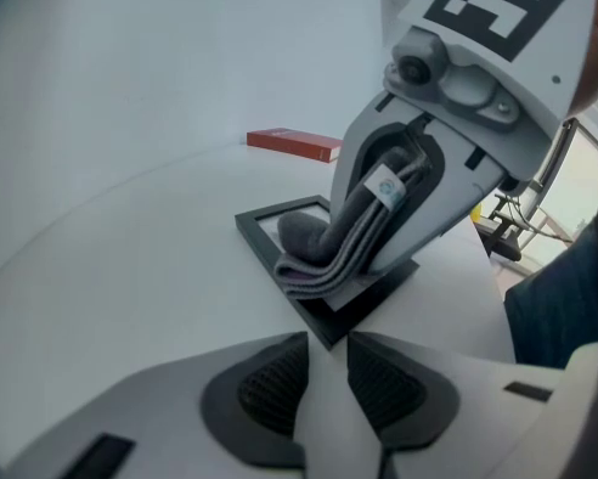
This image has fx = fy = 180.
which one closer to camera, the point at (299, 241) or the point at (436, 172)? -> That would be the point at (436, 172).
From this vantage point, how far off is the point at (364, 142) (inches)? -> About 4.5 in.
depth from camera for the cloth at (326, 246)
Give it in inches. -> Its depth is about 4.6 in.
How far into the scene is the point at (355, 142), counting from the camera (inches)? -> 4.8 in or so.
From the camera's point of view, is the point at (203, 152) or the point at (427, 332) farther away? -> The point at (203, 152) is further.
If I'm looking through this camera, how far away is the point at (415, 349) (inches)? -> It's roughly 2.9 in from the lens.
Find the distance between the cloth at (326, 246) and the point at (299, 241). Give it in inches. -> Straight line: 0.8 in.
